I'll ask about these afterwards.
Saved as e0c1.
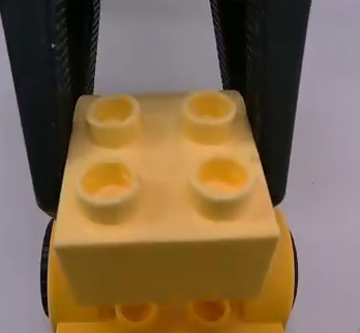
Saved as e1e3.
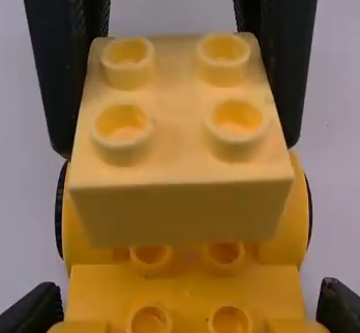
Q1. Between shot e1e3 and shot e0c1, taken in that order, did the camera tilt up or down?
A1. up

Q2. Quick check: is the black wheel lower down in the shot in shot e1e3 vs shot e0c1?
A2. no

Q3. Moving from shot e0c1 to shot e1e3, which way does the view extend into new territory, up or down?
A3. down

